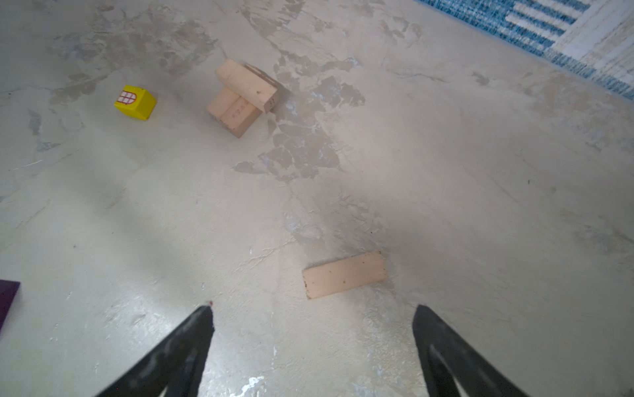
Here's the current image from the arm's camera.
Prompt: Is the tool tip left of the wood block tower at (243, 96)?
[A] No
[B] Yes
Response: [A] No

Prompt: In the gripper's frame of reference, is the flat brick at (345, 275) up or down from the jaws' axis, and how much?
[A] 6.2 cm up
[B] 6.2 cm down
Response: [B] 6.2 cm down

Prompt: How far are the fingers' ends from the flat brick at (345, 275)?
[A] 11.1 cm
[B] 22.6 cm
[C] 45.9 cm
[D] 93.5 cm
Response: [A] 11.1 cm

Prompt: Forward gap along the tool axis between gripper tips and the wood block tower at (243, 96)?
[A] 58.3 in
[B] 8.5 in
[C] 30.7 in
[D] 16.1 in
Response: [B] 8.5 in

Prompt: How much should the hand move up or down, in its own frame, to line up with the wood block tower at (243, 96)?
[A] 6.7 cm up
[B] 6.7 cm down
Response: [A] 6.7 cm up

